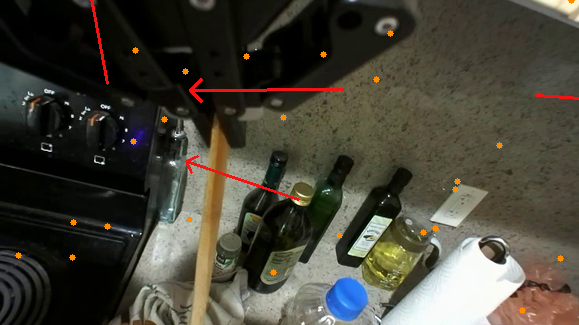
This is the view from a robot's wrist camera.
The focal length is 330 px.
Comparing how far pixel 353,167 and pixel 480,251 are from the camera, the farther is pixel 353,167.
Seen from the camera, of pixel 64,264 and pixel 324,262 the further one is pixel 324,262.
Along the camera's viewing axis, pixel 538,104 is 584mm out.
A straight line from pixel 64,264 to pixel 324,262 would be 499mm long.
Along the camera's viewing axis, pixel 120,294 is 549mm out.
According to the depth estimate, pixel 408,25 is 83mm from the camera.
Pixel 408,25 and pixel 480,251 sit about 495mm from each other.
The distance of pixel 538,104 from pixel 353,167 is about 338mm.
